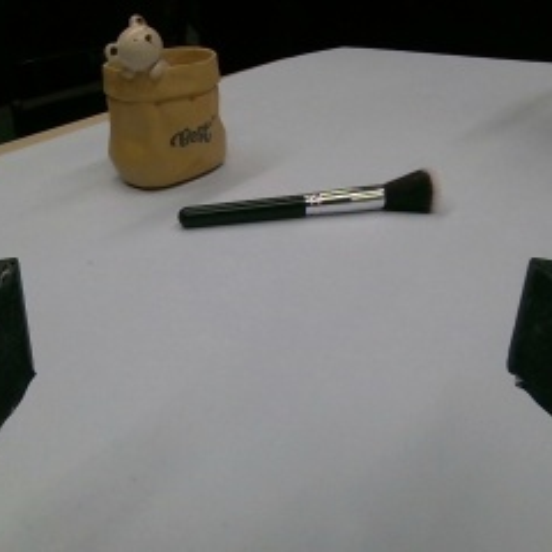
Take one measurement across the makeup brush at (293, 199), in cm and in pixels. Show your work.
Physical span ≈ 13.9 cm
Edge pixels: (193, 206), (434, 191)
Span in pixels = √((434 - 193)² + (206 - 191)²) = 241 px
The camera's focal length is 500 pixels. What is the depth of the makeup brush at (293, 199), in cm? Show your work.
Depth = focal length · physical span / span in pixels = 500 · 13.9 / 241 = 28.8 cm
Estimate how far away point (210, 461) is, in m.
0.162
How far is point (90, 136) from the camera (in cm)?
45.6
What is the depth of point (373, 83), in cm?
53.3
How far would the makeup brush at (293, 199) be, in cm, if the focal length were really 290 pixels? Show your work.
Depth = focal length · physical span / span in pixels = 290 · 13.9 / 241 = 16.7 cm
